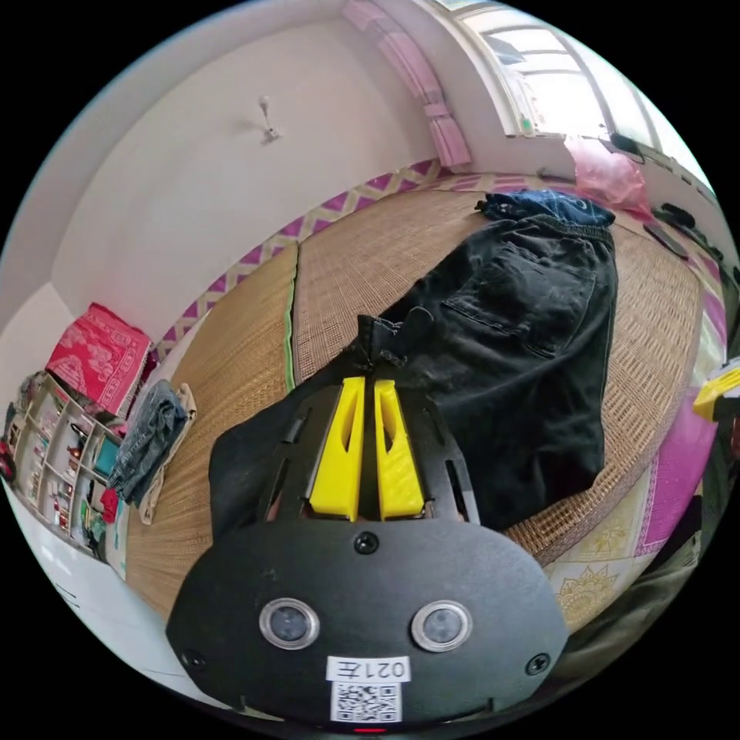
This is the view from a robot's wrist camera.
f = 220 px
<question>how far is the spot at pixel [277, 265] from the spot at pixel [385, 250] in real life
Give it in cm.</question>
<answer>111.8cm.</answer>
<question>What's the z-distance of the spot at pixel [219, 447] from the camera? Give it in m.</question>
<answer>0.378m.</answer>
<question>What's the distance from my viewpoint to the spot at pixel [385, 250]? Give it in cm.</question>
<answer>70.2cm.</answer>
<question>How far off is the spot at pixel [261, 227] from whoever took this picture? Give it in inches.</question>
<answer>64.5in.</answer>
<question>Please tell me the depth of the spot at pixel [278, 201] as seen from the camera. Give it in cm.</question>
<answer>153.0cm.</answer>
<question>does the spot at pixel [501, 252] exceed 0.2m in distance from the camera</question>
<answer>Yes.</answer>
